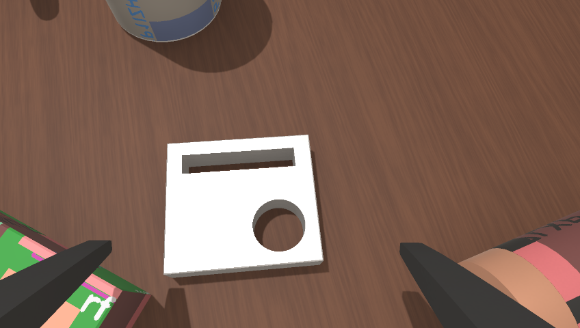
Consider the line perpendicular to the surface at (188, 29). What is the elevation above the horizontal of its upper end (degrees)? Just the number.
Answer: 0
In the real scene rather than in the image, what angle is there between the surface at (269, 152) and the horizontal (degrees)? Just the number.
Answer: 89
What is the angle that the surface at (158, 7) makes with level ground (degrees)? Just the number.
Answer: 90
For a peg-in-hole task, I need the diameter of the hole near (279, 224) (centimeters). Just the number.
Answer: 2.4
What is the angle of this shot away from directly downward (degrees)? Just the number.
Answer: 21
